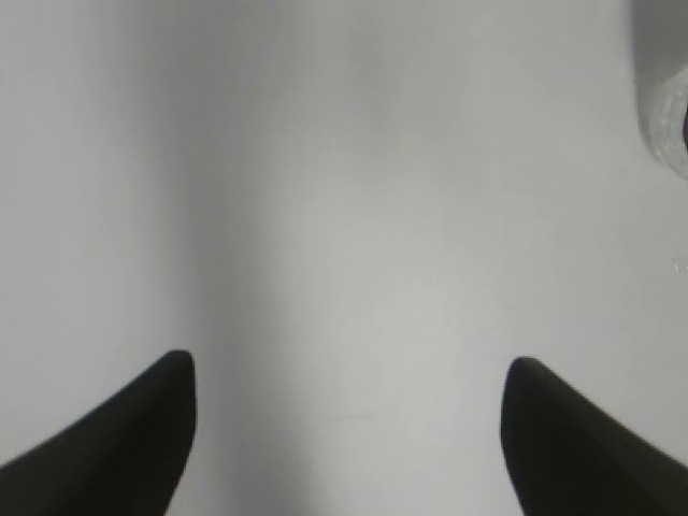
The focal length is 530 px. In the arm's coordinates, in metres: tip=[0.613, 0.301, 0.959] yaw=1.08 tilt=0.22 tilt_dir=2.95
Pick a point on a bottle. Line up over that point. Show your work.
Bottle: at (663, 97)
Spot straight below the gripper: (370, 249)
Gap right in the picture ~ 0.149 m
Gap up in the picture ~ 0.081 m
Picture right, in the arm's axes = (cos(yaw), sin(yaw)) = (cos(1.08), sin(1.08)) = (0.471, 0.882)
Picture up, in the arm's axes = (-sin(yaw), cos(yaw)) = (-0.882, 0.471)
Move = gap right * picture right + gap up * picture up = 0.149 * (0.471, 0.882) + 0.081 * (-0.882, 0.471) = (-0.001, 0.170) m
New position = tip + move = (0.613, 0.301) + (-0.001, 0.170) = (0.612, 0.471) m
Length of the move = sqrt((-0.001)**2 + 0.170**2) = 0.170 m
Lined up already (within 0.02 m)? 0.170 >= 0.02, so no
